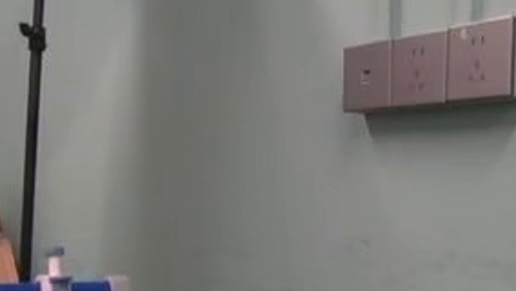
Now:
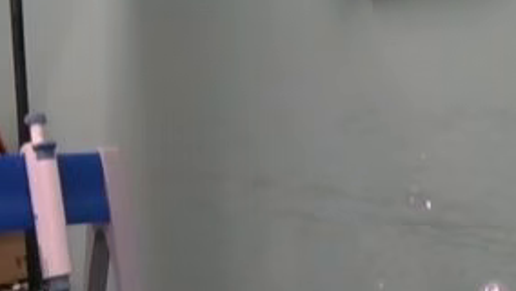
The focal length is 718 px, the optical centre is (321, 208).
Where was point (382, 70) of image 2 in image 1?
[379, 206]
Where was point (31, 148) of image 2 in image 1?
[48, 280]
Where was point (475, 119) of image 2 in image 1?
[463, 266]
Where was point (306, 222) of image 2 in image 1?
out of view
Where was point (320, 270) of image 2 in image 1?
out of view
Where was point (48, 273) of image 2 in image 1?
out of view
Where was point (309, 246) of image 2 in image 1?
out of view
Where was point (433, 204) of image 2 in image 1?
out of view
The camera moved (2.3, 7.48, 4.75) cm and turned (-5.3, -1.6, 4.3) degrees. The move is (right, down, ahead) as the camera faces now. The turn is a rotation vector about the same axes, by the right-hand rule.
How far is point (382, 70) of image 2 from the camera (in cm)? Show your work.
In image 1: (379, 206)
Lens distortion: small
Corrected for the turn = (379, 206) rotated by (5.3, 1.6, -4.3) degrees = (397, 134)
Disparity in y = 134 - 70 = 64 px
Pixels from centre = 134 - 208 = -74 px
Depth = (focal length * move down - pixels from centre * move ahead) / disparity = (718 * 7.48 - (-74) * 4.75) / 64 = (5370.64 - (-351.5)) / 64 = 5722.14 / 64 = 89.4 cm
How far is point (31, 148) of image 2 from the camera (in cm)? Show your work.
In image 1: (48, 280)
Lens distortion: small
Corrected for the turn = (48, 280) rotated by (5.3, 1.6, -4.3) degrees = (76, 232)
Disparity in y = 232 - 148 = 84 px
Pixels from centre = 232 - 208 = 24 px
Depth = (focal length * move down - pixels from centre * move ahead) / disparity = (718 * 7.48 - 24 * 4.75) / 84 = (5370.64 - 114) / 84 = 5256.64 / 84 = 62.6 cm
